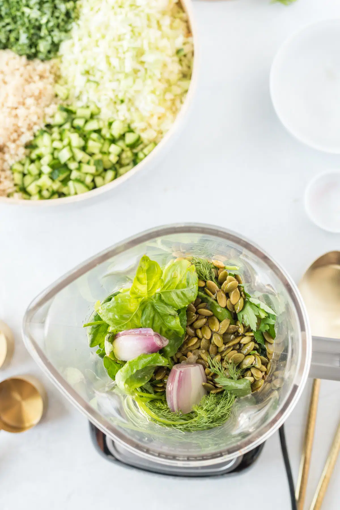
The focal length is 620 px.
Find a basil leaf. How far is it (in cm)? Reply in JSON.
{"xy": [138, 371], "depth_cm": 44.4}
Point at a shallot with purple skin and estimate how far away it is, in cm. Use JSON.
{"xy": [137, 343], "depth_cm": 44.8}
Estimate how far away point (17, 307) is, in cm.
65.4
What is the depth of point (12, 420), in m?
0.630
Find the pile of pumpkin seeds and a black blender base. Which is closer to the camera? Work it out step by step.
Pile of pumpkin seeds: at (224, 333), depth ≈ 48.5 cm
Black blender base: at (160, 469), depth ≈ 60.3 cm
Comparison: 48.5 < 60.3
Closer: pile of pumpkin seeds
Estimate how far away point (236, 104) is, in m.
0.654
